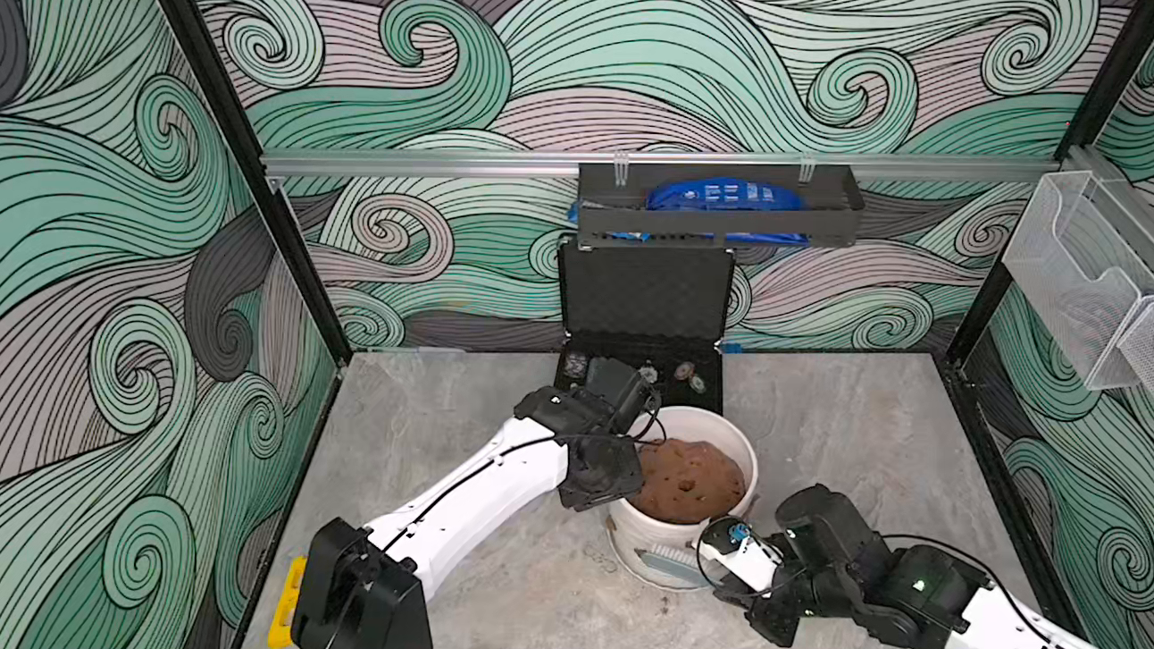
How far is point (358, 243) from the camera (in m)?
1.09
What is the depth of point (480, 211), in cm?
105.7
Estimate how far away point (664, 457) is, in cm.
94.8
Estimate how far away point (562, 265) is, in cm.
110.4
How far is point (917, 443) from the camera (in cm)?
110.3
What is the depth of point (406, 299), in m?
1.19
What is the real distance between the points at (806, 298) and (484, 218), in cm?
59.0
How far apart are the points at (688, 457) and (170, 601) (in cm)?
68.9
